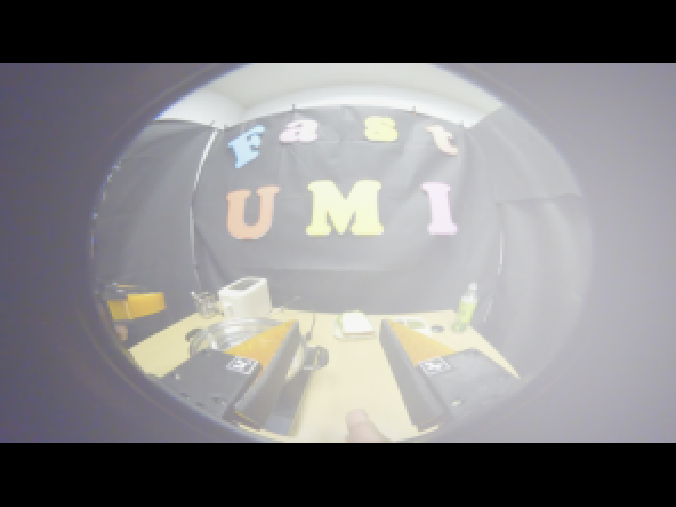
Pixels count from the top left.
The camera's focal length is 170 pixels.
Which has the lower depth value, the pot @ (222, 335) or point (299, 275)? the pot @ (222, 335)
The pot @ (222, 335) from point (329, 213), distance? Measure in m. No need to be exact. 0.71 meters
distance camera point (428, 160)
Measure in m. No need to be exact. 0.69 meters
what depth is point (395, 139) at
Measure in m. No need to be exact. 0.71 meters
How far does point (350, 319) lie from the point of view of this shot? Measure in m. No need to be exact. 0.56 meters
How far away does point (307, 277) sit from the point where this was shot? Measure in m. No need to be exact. 0.80 meters
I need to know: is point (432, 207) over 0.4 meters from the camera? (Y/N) Y
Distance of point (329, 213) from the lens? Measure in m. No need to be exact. 0.78 meters
